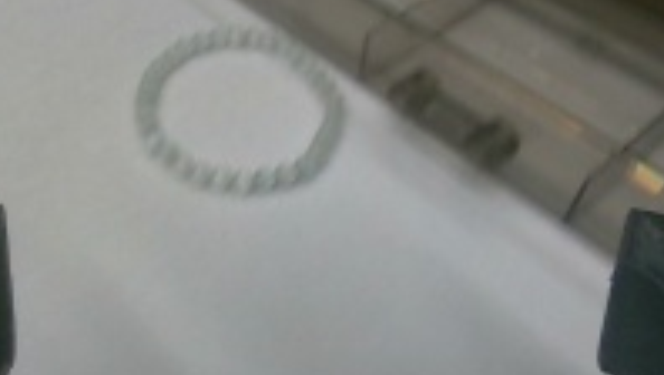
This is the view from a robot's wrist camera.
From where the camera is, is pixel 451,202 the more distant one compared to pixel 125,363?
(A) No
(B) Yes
B
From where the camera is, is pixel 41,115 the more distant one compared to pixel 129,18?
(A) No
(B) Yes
A
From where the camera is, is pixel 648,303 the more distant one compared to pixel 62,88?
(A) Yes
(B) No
B
